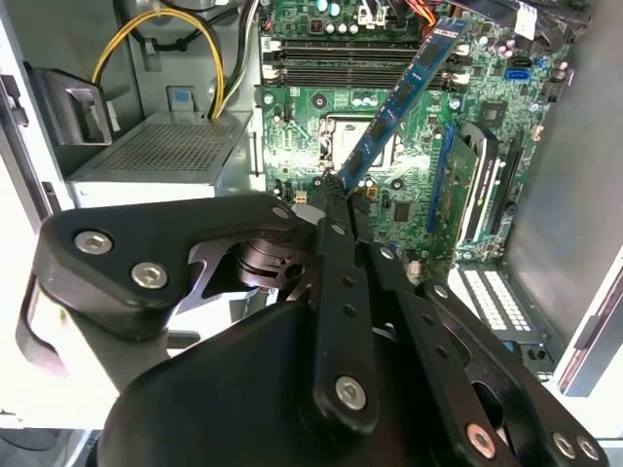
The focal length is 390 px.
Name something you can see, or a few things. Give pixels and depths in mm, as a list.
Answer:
- green motherboard (409, 194): 367 mm
- ram (399, 97): 160 mm

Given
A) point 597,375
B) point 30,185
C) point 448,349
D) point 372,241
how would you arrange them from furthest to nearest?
point 597,375
point 30,185
point 372,241
point 448,349

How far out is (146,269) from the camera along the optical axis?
74 millimetres

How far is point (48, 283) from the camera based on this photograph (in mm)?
70

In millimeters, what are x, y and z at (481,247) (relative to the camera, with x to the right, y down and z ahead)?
(177, 17, 398)

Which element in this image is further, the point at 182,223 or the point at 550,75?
the point at 550,75

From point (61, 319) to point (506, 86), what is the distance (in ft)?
1.13

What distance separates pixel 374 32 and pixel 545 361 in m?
0.29

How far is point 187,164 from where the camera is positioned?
0.24m

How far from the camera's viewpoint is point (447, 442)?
2.49 inches

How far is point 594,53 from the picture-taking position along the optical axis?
274 millimetres

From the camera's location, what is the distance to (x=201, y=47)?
0.31 metres

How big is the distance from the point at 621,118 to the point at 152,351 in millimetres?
310

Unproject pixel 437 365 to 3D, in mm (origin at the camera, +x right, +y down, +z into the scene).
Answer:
(26, 27, 78)

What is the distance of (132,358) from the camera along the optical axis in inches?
2.71

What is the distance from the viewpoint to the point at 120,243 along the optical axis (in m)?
0.08

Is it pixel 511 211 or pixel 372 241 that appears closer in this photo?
pixel 372 241

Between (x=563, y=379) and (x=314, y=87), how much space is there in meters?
0.29
